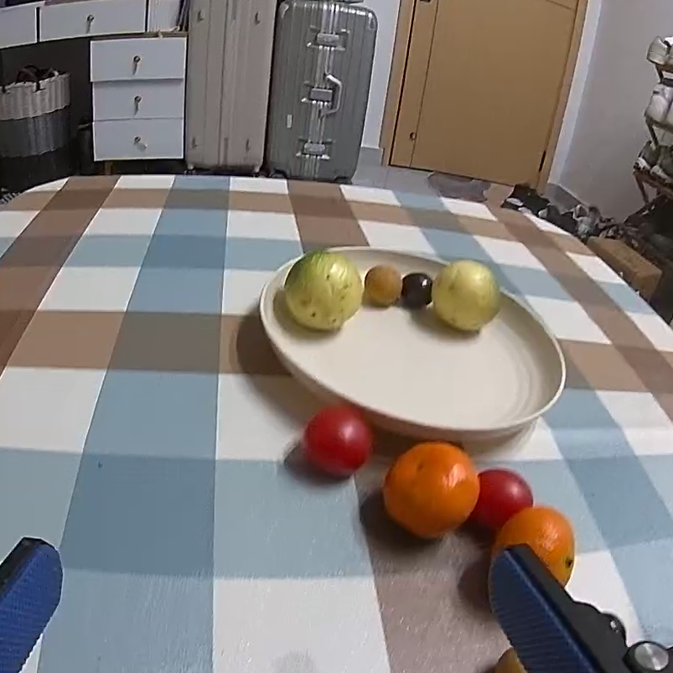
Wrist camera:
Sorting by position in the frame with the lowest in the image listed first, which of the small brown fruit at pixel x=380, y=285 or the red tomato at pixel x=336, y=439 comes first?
the red tomato
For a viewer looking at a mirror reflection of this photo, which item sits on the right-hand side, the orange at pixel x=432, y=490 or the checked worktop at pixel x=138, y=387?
the checked worktop
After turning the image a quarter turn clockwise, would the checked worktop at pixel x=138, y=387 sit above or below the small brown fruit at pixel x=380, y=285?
above
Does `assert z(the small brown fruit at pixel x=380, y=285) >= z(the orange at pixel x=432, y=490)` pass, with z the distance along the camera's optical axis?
yes
